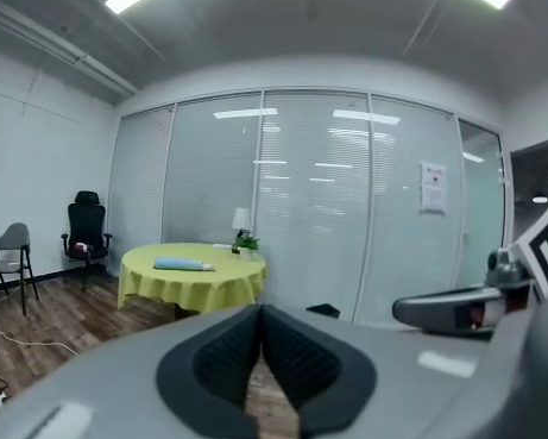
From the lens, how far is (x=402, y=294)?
1.529m

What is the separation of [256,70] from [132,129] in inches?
71.00

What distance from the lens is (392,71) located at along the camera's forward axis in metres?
1.468

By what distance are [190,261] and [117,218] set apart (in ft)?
6.426

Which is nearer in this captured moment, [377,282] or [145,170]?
[377,282]

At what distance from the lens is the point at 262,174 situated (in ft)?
5.458

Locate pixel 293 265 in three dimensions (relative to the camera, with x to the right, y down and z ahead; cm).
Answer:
(18.0, 43.2, 164.8)

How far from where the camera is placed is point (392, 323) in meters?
1.540

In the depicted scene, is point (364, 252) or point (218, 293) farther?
point (364, 252)

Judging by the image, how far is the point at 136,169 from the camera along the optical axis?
1841 mm

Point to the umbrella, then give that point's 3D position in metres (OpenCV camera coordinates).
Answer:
(182,265), at (-0.479, 0.250, 0.858)

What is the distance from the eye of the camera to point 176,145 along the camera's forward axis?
1.765 metres

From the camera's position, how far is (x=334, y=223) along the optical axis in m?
1.598

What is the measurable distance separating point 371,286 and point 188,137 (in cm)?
243.1

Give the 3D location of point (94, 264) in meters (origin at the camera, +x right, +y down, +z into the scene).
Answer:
(-2.579, 0.686, 1.832)

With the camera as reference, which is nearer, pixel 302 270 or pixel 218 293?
pixel 218 293

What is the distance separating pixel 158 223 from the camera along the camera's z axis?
5.926ft

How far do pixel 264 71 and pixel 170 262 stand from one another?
206.3 centimetres
